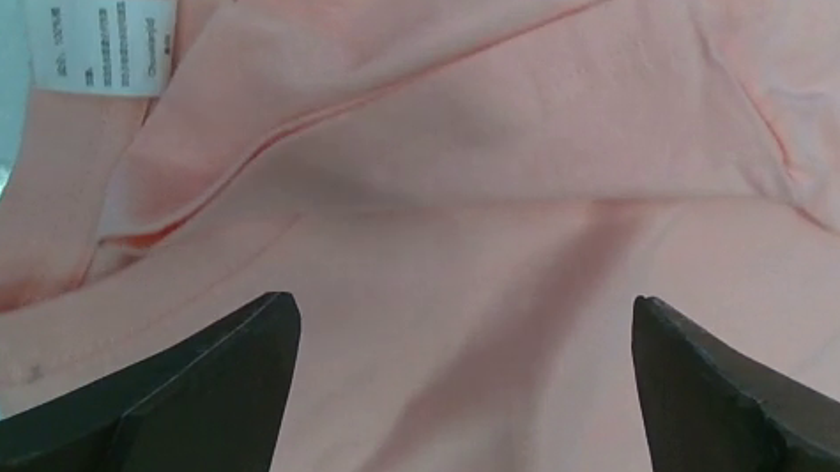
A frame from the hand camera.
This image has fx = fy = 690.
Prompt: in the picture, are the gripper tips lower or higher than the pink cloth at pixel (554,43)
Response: lower

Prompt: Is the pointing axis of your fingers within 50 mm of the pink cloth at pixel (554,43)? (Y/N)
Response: Y

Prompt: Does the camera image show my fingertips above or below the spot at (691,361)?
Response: above

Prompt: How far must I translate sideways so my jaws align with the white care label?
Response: left: 95 mm

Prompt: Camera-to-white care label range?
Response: approximately 176 mm

